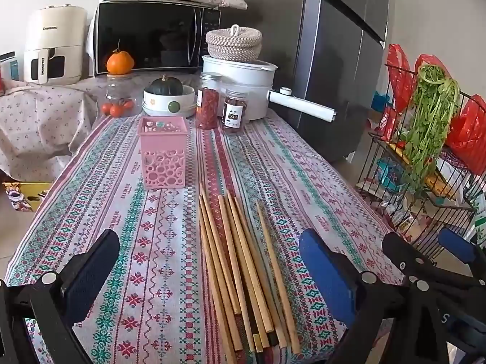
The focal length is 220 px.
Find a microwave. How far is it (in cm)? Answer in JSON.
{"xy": [163, 34], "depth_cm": 64.2}
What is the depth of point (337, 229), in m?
0.294
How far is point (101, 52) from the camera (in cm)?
56.7
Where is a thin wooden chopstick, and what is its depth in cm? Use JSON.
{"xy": [296, 347], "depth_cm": 14.5}
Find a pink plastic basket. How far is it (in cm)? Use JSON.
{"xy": [163, 135], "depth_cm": 30.8}
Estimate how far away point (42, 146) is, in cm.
59.1
